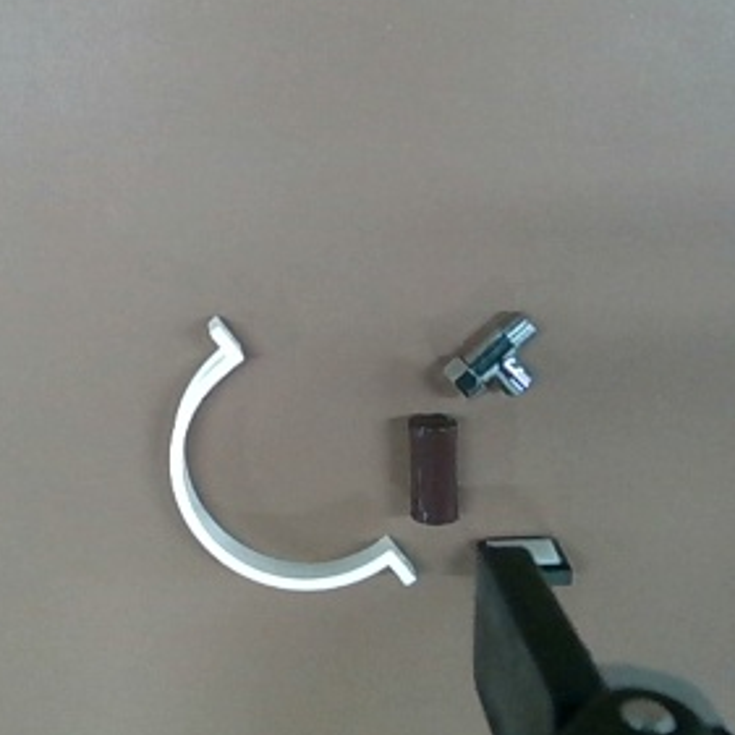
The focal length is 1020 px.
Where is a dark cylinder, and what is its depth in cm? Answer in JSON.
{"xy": [432, 432], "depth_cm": 60.2}
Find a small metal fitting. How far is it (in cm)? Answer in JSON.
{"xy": [490, 364], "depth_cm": 60.3}
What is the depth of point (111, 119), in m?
0.609
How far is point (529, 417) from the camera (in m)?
0.624
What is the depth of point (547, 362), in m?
0.620
